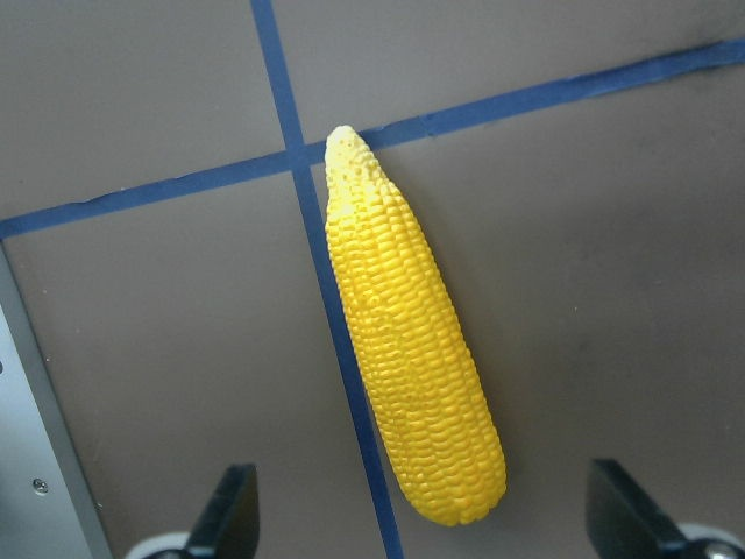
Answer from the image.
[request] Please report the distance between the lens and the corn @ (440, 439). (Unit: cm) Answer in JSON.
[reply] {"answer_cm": 22.9}
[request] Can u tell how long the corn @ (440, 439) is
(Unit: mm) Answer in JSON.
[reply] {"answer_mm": 181}
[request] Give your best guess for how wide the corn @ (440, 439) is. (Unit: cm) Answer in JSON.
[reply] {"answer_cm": 4.6}
